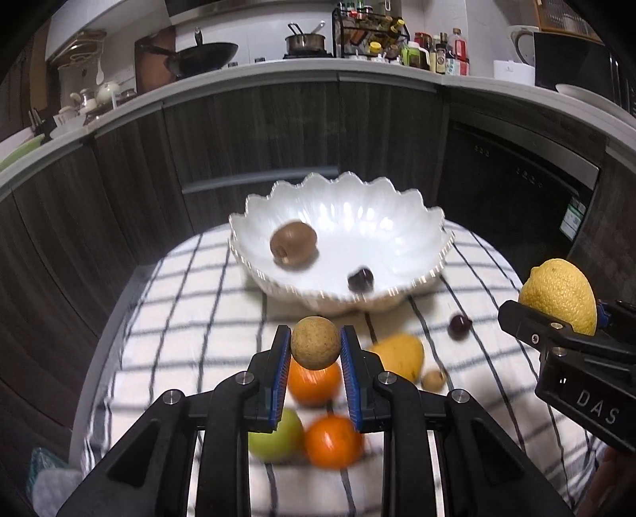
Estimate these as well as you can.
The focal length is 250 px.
Prompt: How much distance separates the camera from the checked cloth @ <199, 318>?
(A) 15 inches
(B) 11 inches
Response: B

Prompt: Between the yellow fruit @ <400, 354> and the small tan round fruit @ <315, 342>, which is further from where the shot was taken?
(A) the yellow fruit
(B) the small tan round fruit
Response: A

Prompt: Find the distance between the green apple @ <274, 438> and the camera.
(A) 3 inches
(B) 5 inches
(C) 19 inches
(D) 10 inches
Response: B

Prompt: how far the green apple @ <274, 438> from the dark cherry-like fruit @ <361, 279>
(A) 7 inches
(B) 4 inches
Response: A

